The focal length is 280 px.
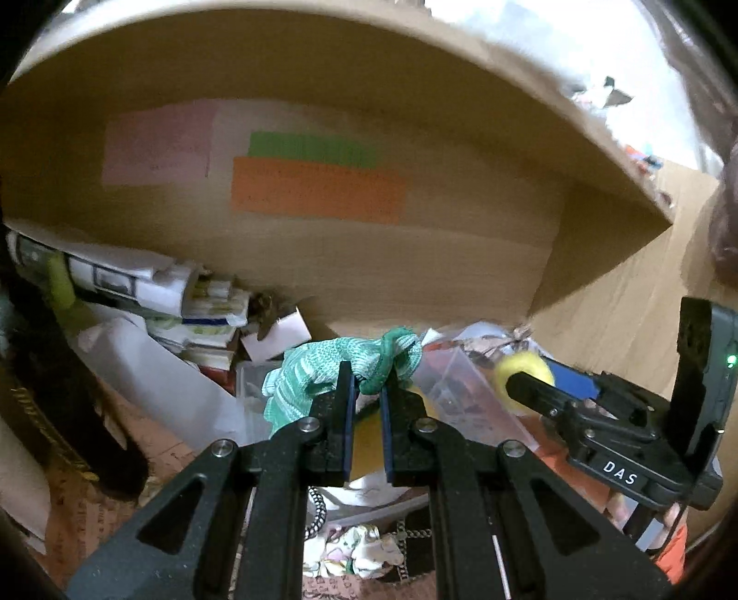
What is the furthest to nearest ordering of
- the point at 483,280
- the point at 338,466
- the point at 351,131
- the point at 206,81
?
the point at 483,280
the point at 351,131
the point at 206,81
the point at 338,466

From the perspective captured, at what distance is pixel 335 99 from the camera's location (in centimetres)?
21.8

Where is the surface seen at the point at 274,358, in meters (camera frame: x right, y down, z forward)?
(-0.101, 0.065, 0.291)

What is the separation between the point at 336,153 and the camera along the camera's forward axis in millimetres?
280

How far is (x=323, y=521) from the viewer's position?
0.134m

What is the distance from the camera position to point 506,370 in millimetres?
166

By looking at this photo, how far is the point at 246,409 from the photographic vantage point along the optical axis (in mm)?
208

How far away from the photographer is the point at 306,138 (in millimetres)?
262

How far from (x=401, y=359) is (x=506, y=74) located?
14.1cm

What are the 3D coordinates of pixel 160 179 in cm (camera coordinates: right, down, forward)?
(-22.8, -13.1, 22.9)

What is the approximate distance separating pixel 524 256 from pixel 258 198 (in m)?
0.417

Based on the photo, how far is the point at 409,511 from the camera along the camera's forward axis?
0.179 meters

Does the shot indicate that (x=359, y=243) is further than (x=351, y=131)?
Yes

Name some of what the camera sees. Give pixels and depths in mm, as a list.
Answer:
- bin (470, 406): 301 mm
- ball (510, 367): 166 mm

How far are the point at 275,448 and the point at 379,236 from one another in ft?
0.996

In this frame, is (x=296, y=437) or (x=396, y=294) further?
(x=396, y=294)

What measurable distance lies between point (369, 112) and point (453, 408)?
0.365m

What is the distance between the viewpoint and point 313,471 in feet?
0.216
